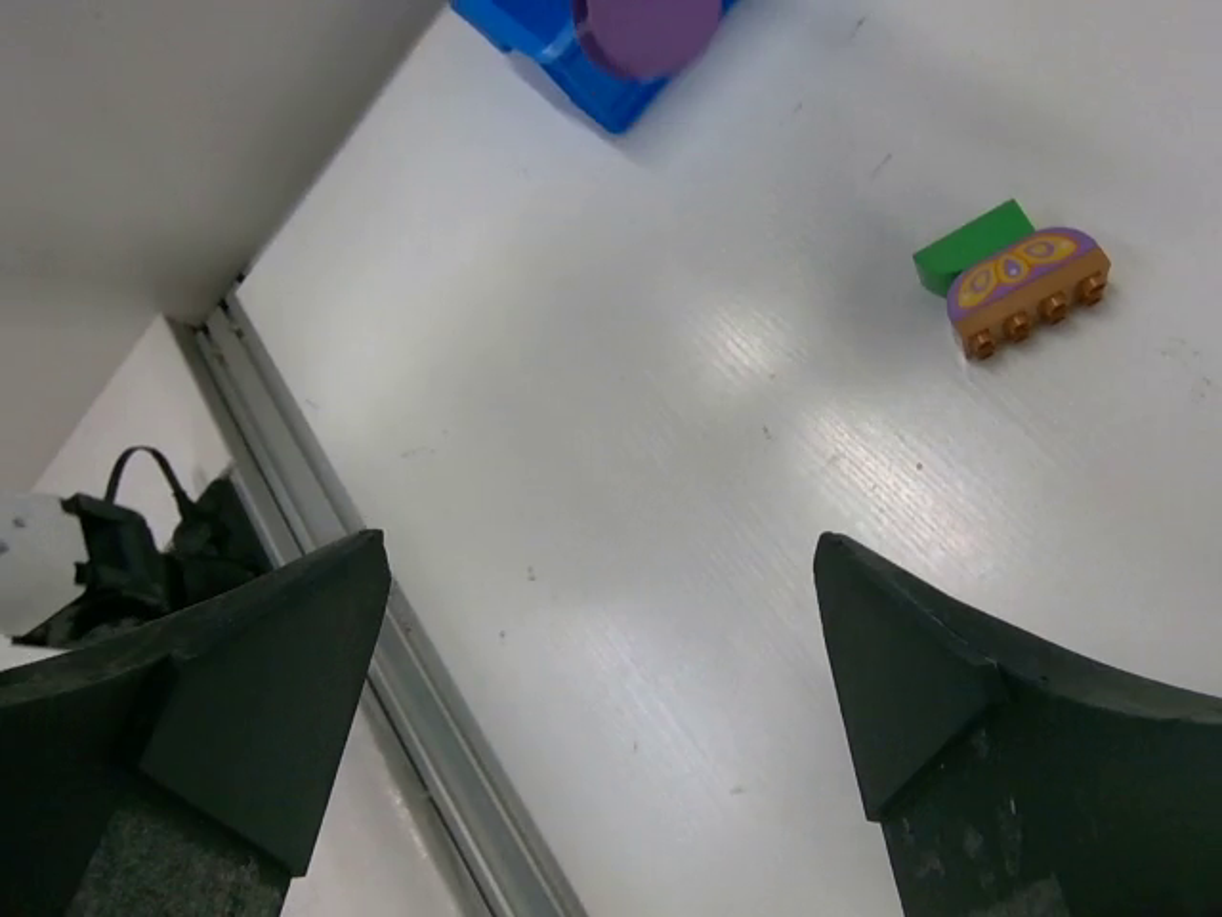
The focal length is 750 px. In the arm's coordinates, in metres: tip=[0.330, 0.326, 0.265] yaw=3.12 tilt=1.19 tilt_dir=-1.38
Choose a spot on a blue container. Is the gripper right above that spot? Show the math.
Blue container: at (596, 96)
Going straight down, the gripper lands at: (850, 613)
Error right in the picture ≈ -0.115 m
Error up in the picture ≈ 0.297 m
Picture right, in the arm's axes = (cos(yaw), sin(yaw)) = (cos(3.12), sin(3.12)) = (-1.000, 0.022)
Picture up, in the arm's axes = (-sin(yaw), cos(yaw)) = (-0.022, -1.000)
Move = error right × picture right + error up × picture up = -0.115 × (-1.000, 0.022) + 0.297 × (-0.022, -1.000) = (0.108, -0.300) m
New position = tip + move = (0.330, 0.326) + (0.108, -0.300) = (0.438, 0.026) m
Length of the move = √(0.108² + (-0.300)²) = 0.319 m
Lined up (within 0.02 m)? 0.319 ≥ 0.02, so no
